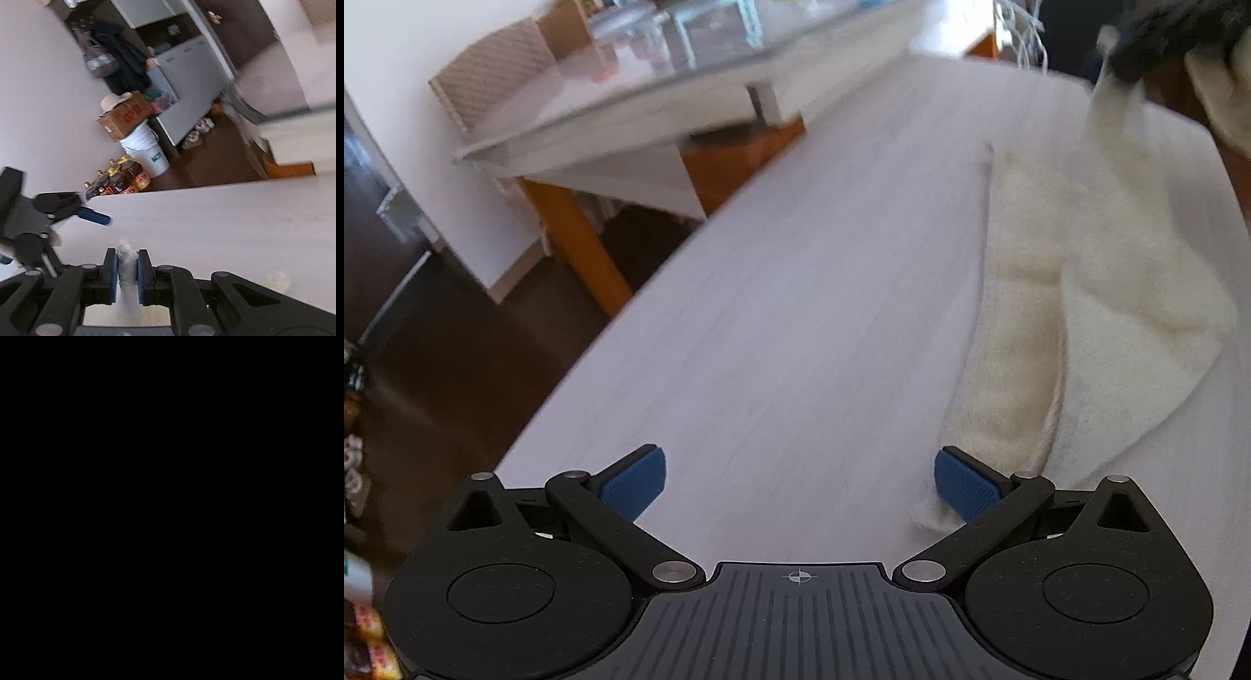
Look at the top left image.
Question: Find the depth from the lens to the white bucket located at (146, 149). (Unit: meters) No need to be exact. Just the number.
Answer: 2.25

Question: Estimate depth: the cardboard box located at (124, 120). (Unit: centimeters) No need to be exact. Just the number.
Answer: 211

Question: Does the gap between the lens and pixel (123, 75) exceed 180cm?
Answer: yes

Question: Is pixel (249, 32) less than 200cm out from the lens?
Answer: no

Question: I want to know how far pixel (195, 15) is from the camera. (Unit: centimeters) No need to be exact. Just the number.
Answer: 300

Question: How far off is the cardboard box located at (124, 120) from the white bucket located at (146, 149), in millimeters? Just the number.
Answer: 327

